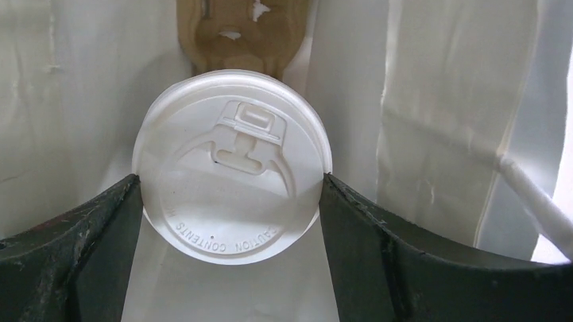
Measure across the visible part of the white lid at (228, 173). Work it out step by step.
Real size ~ 8.5 cm
Edges: (203, 260), (257, 73)
Size in pixels = sqrt((257 - 203)**2 + (260 - 73)**2) = 195 px
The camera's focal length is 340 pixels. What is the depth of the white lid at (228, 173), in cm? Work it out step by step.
Distance = focal length * real size / size in pixels = 340 * 8.5 / 195 = 14.8 cm
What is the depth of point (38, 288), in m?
0.066
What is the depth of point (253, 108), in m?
0.135
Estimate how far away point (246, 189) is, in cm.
14.3
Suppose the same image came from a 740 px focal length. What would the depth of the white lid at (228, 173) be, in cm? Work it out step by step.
Distance = focal length * real size / size in pixels = 740 * 8.5 / 195 = 32.3 cm
